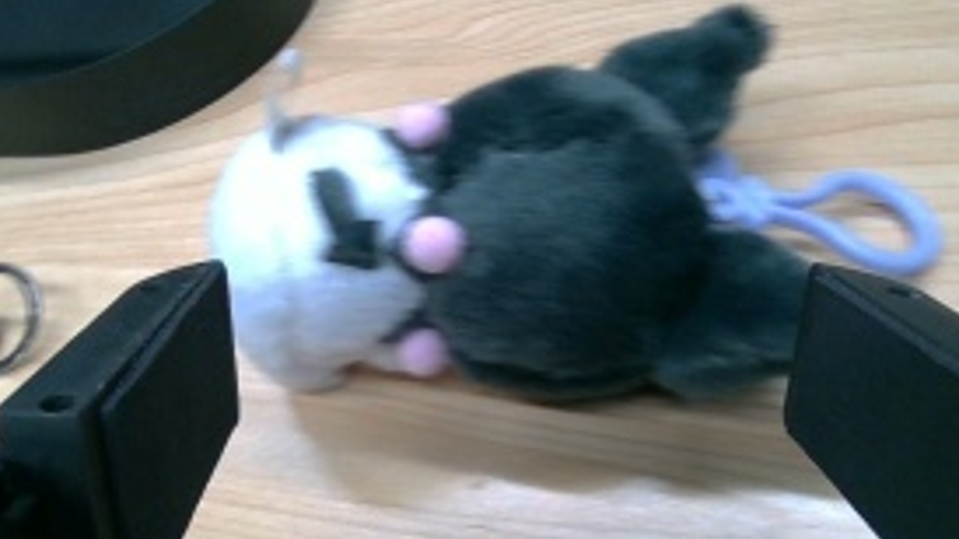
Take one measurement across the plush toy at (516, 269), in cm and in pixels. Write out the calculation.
Real size ≈ 5.9 cm
Opposite edges: (481, 90), (542, 395)
Size in pixels = sqrt((542 - 481)^2 + (395 - 90)^2) = 311 px
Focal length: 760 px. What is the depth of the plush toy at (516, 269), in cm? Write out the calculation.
Depth = focal length * real size / size in pixels = 760 * 5.9 / 311 = 14.4 cm
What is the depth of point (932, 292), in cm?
15.4
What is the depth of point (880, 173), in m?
0.176
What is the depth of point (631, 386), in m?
0.147
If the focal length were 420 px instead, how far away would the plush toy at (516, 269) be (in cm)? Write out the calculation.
Depth = focal length * real size / size in pixels = 420 * 5.9 / 311 = 8.0 cm
